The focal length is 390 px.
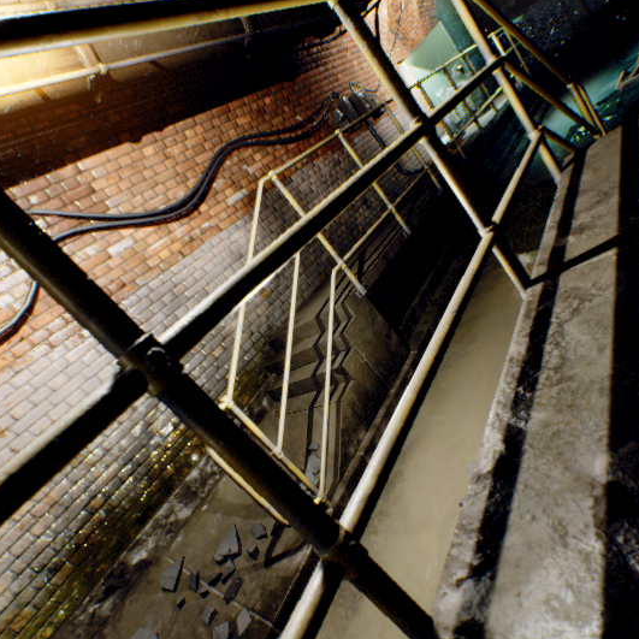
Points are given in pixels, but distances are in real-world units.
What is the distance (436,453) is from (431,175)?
3900 millimetres

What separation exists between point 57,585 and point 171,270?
283 cm

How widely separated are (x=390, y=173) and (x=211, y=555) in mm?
6688

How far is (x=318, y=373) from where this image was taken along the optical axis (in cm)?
347

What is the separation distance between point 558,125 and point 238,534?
9.15 metres

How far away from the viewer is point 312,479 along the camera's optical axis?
2990mm

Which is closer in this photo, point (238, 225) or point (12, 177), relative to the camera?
point (12, 177)

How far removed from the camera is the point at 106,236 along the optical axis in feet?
12.2

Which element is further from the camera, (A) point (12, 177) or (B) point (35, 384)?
(A) point (12, 177)

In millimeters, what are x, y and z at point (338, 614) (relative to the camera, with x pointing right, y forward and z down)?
(107, 2056, 1651)

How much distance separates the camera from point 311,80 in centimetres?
639

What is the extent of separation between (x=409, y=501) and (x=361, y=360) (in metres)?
1.28

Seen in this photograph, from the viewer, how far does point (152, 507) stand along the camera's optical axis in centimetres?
326

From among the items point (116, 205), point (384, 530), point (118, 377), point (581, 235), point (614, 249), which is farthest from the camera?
point (116, 205)

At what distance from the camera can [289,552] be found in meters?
2.55

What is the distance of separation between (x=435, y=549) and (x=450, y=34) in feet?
45.7

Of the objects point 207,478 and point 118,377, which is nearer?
point 118,377

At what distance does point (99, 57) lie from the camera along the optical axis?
3.12 meters

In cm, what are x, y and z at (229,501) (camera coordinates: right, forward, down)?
(-79, 328, 160)

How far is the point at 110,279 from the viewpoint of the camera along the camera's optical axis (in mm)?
3639

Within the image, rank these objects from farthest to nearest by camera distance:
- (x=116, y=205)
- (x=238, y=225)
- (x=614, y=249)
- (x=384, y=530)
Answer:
(x=238, y=225) > (x=116, y=205) > (x=384, y=530) > (x=614, y=249)

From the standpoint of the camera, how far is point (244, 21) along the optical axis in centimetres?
427

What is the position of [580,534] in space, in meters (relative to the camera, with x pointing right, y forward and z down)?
(0.47, 0.67, 0.39)
